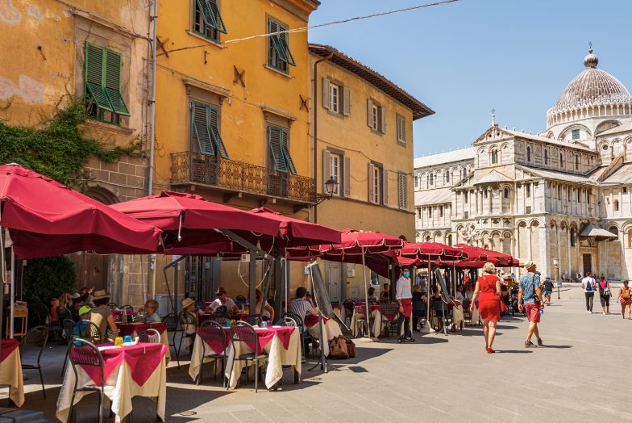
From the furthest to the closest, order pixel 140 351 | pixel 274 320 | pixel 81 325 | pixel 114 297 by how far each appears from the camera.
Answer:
pixel 114 297 → pixel 274 320 → pixel 81 325 → pixel 140 351

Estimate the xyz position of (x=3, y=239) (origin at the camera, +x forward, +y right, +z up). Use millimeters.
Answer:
(6268, -3101, -276)

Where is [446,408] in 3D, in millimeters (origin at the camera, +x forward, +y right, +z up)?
(7312, 1497, -2246)

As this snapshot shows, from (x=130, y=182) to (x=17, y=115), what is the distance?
10.5ft

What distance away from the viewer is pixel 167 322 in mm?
11957

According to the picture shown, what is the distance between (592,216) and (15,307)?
3027 inches

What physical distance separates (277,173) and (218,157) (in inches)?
115

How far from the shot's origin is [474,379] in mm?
9444

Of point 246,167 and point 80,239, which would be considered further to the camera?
point 246,167

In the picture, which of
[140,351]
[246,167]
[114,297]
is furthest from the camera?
[246,167]

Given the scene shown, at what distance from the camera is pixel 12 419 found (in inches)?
233

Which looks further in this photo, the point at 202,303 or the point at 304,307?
the point at 202,303

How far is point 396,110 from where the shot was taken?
2996cm

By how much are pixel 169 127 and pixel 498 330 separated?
11048 mm

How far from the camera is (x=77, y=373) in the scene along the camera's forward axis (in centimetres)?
630

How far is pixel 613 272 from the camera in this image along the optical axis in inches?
3040

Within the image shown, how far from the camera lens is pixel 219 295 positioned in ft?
47.2

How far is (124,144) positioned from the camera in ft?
51.1

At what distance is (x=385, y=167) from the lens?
2866 centimetres

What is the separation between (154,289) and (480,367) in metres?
8.62

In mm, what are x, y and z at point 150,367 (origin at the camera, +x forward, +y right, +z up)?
(6508, -1703, -1602)

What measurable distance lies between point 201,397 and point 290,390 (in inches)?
49.2

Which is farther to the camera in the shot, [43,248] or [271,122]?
[271,122]
